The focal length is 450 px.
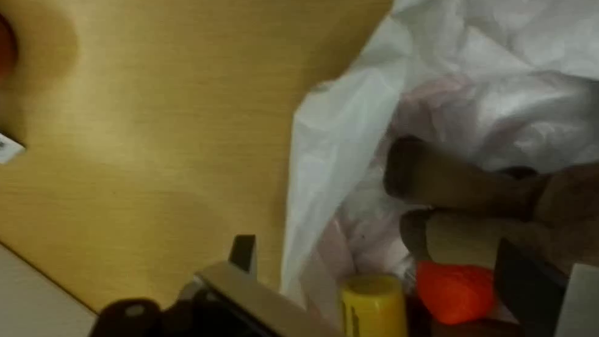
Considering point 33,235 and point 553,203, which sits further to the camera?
point 33,235

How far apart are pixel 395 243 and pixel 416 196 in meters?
0.058

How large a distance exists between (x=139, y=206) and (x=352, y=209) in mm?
161

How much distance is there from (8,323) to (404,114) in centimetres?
32.4

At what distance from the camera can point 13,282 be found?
359 millimetres

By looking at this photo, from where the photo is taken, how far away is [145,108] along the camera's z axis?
0.999 feet

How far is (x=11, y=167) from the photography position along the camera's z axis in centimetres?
35.4

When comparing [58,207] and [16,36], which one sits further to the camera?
[58,207]

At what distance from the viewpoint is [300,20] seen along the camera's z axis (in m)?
0.258

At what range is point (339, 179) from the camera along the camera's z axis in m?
0.240

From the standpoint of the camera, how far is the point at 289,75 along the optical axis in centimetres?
27.0

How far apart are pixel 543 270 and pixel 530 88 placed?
5.05 inches

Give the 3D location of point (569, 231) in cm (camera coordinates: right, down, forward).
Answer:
(11.0, 2.6, 18.3)

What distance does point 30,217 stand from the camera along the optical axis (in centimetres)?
36.6

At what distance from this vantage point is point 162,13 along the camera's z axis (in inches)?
10.99

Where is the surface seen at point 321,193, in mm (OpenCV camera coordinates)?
(12, 14, 248)

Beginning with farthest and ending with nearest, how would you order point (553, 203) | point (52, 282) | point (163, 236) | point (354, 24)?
point (52, 282) → point (163, 236) → point (354, 24) → point (553, 203)

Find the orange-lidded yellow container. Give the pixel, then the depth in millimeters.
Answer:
[374,313], 262 millimeters
